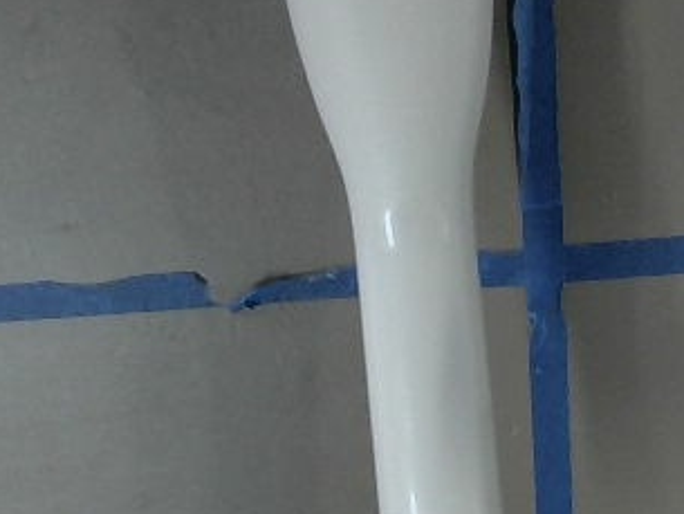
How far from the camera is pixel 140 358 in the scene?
0.27 meters

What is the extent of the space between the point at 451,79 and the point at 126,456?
0.15m

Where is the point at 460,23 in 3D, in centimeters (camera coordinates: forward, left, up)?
(18.1, -2.1, 4.1)

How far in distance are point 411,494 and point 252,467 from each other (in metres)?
0.09

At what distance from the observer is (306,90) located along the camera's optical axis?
9.54 inches

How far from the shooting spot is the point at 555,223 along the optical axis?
24.7 centimetres

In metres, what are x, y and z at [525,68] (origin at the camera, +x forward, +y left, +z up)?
(0.234, -0.042, 0.043)

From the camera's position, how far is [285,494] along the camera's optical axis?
28.2 centimetres

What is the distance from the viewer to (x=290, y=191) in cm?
25.2

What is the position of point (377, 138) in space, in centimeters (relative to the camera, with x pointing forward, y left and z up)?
(19.0, -0.7, 2.2)

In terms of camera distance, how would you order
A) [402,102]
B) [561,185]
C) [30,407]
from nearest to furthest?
[402,102] < [561,185] < [30,407]

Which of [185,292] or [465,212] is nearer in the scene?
[465,212]

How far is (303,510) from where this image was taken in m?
0.28

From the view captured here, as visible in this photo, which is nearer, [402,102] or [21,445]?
[402,102]

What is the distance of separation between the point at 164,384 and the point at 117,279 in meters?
0.03

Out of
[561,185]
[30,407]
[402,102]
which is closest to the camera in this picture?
[402,102]

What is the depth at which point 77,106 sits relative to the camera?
0.818ft

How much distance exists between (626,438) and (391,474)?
0.10 meters

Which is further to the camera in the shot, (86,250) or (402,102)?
(86,250)

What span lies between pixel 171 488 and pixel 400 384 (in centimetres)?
11.3

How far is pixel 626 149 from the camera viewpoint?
0.24m

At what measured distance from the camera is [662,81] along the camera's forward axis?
23.3 centimetres
